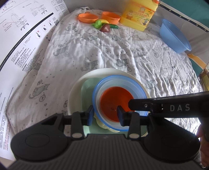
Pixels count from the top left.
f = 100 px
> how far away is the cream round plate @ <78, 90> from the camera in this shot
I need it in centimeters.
19.2
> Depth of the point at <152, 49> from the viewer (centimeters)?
38.7
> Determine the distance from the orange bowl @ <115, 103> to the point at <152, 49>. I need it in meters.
0.360
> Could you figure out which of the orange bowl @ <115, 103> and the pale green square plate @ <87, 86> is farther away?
pale green square plate
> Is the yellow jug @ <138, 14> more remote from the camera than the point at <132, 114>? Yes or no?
Yes.
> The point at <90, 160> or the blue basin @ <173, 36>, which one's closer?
point at <90, 160>
